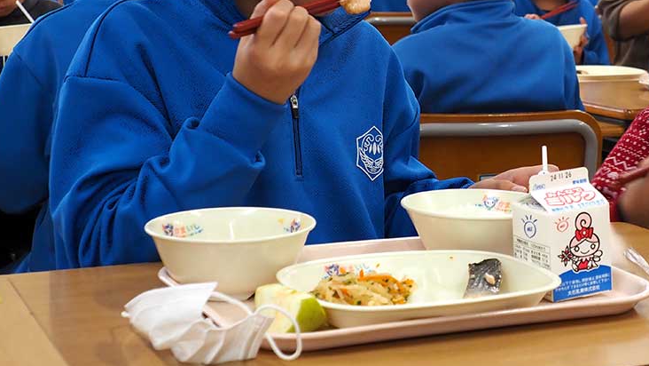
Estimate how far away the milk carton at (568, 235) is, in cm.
101.4
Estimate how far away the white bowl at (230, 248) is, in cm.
95.9
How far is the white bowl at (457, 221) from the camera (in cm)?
108.2
